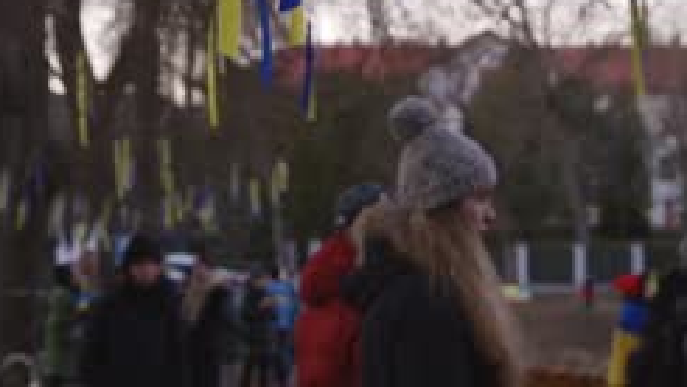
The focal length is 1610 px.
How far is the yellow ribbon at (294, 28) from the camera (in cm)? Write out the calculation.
Opposite edges: (295, 7), (297, 46)
True span ≈ 12.5 cm
Span in the image = sqrt((297 - 295)^2 + (46 - 7)^2) = 39 px
Depth = focal length * true span / span in the image = 1610 * 12.5 / 39 = 516.0 cm
